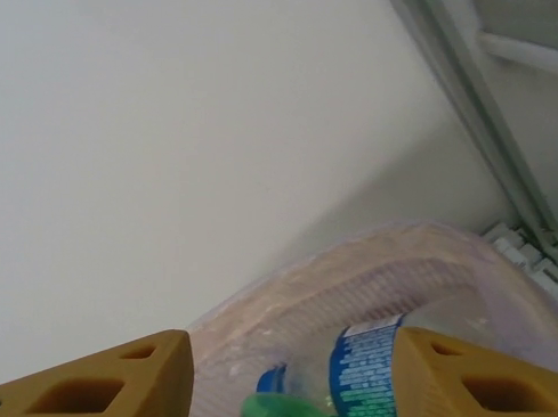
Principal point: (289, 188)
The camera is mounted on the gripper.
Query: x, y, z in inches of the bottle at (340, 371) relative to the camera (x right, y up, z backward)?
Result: (1.0, -3.6, -8.9)
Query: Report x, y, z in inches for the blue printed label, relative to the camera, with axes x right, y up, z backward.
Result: (1.3, -3.8, -8.5)
